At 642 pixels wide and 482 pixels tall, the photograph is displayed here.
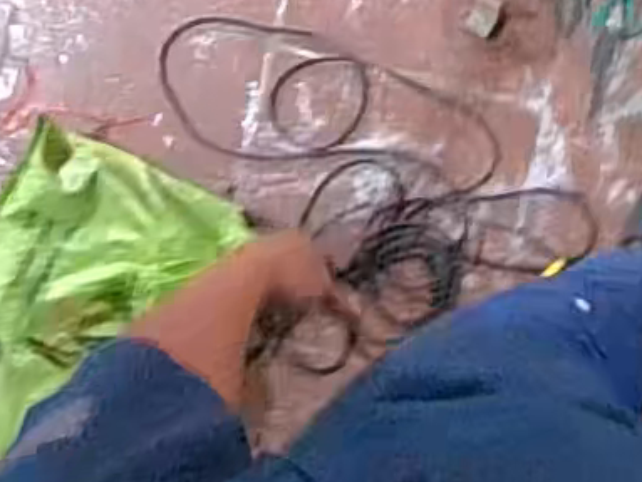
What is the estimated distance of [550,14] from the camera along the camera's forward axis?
1.36 metres

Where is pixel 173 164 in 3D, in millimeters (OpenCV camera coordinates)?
(-208, -111, 1498)

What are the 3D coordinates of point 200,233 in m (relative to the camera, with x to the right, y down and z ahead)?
(-0.160, -0.013, 1.427)

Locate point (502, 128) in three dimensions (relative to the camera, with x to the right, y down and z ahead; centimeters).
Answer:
(24.9, -15.5, 139.5)

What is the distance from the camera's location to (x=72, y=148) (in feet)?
4.87

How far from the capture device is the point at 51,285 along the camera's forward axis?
1502 millimetres

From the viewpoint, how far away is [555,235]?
1.38m

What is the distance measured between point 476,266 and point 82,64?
2.116 ft

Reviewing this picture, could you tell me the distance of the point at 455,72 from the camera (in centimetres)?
140.8

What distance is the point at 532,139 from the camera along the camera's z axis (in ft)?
4.54

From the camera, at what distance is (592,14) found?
1.34 meters

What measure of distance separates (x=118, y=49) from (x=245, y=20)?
0.637 feet

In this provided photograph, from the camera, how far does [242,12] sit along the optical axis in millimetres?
1484

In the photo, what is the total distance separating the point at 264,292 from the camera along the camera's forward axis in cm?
68.0

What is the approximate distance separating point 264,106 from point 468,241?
1.145 feet
